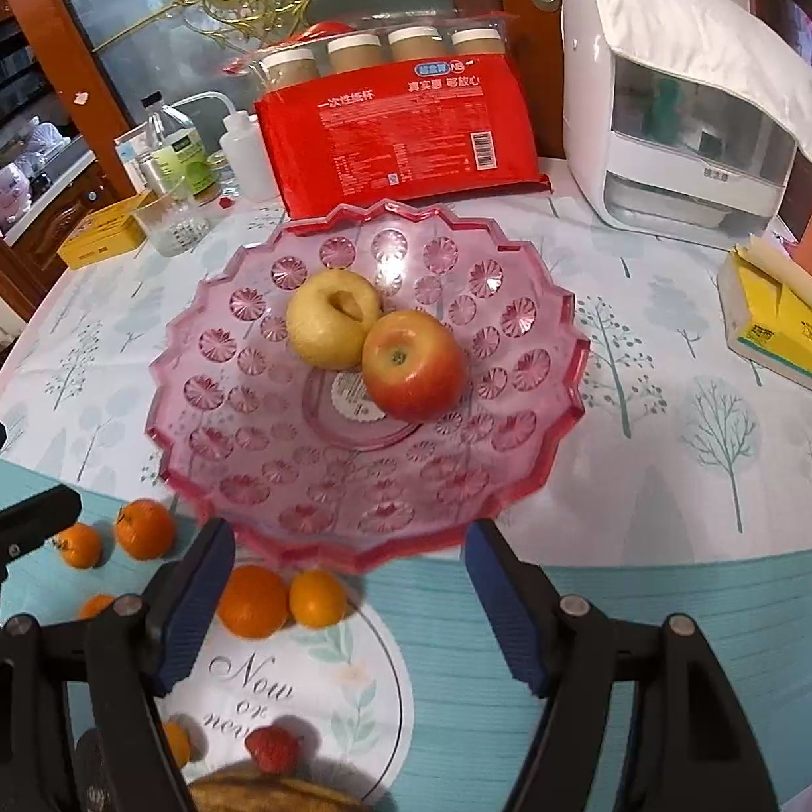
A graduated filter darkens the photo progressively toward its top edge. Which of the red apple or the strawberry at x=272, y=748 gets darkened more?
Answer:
the red apple
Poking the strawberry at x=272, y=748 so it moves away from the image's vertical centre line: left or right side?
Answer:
right
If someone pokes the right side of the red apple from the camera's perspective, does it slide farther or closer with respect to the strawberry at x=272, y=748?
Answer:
closer
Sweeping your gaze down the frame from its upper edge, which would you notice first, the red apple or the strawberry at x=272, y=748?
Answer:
the red apple
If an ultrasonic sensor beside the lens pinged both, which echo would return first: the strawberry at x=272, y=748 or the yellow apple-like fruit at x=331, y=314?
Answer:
the strawberry
